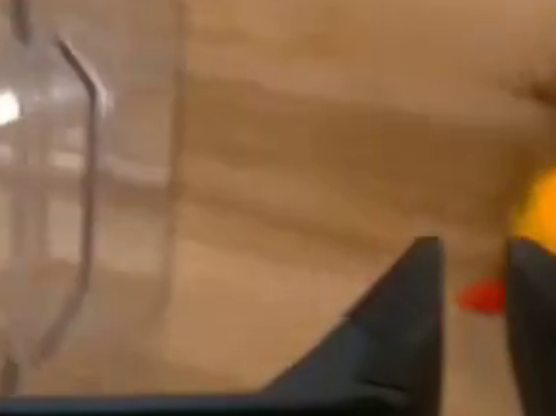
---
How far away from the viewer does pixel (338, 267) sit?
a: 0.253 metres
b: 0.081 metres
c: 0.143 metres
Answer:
a
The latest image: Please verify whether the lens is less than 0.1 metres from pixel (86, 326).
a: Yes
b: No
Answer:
b
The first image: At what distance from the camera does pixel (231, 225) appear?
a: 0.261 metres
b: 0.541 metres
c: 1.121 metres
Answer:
a
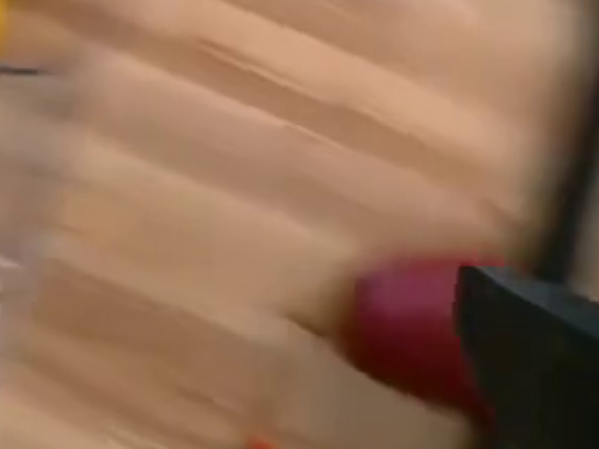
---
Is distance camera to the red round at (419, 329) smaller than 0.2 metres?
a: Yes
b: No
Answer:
b
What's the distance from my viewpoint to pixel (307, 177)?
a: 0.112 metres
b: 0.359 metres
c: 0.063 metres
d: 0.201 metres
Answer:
b
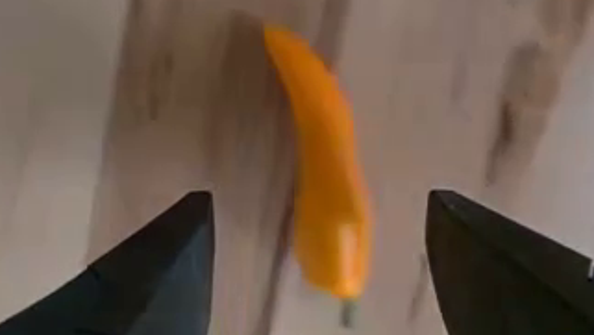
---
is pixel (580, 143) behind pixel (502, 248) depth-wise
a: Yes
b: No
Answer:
a
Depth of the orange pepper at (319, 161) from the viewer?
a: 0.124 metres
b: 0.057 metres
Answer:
a
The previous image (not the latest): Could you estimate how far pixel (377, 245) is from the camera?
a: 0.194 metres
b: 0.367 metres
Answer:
b
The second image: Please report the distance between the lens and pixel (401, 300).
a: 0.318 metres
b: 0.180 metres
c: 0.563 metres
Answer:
a
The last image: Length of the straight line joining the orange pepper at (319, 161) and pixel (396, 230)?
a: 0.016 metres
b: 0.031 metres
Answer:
b
